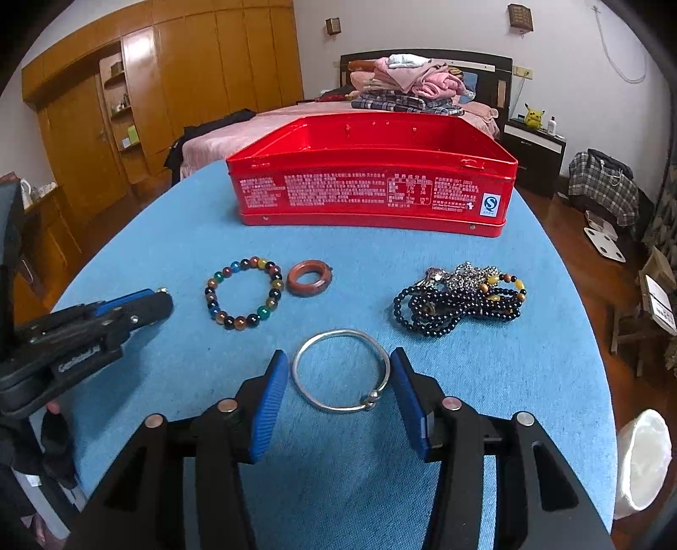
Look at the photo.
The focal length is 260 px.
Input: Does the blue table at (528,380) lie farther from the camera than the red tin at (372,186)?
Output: No.
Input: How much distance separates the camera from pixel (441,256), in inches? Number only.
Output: 7
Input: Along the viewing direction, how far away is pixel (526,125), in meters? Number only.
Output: 1.16
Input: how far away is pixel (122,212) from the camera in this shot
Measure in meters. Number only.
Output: 1.95
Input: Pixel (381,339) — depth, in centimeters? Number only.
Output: 13
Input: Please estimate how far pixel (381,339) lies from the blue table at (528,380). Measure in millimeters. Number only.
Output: 85
